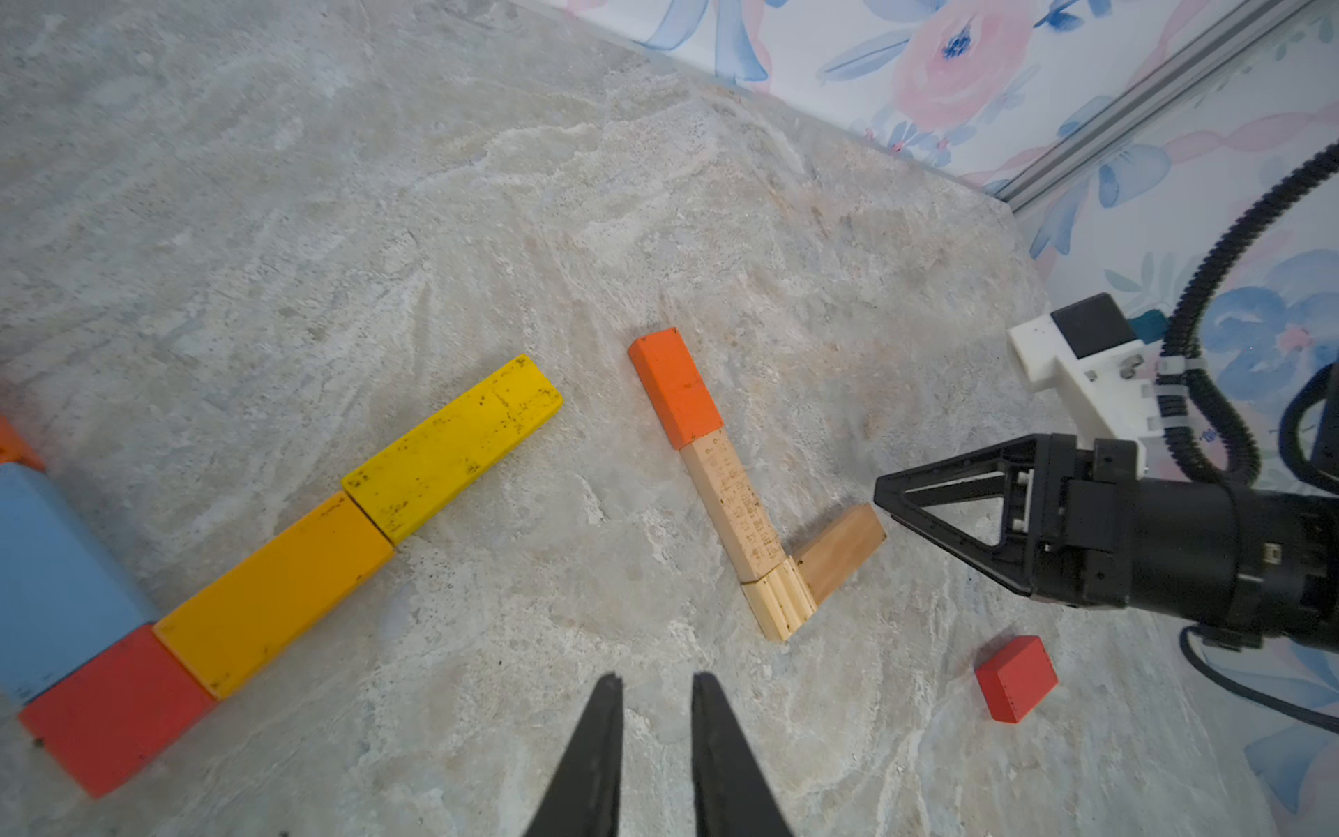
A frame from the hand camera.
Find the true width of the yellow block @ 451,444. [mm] The yellow block @ 451,444 has a width of 31 mm.
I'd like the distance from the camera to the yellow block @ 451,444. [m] The depth of the yellow block @ 451,444 is 0.194 m.
